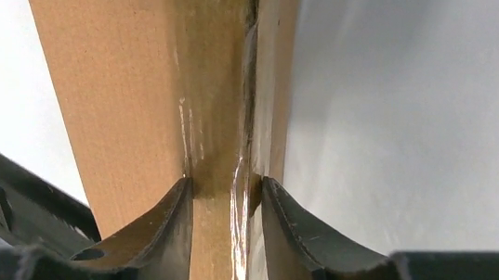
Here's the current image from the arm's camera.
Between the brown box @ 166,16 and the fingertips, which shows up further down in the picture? In the picture, the fingertips appear further down.
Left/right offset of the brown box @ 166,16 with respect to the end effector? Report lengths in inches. Around 0.8 in to the left.
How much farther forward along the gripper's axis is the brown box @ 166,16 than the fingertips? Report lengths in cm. Looks like 2.3 cm.
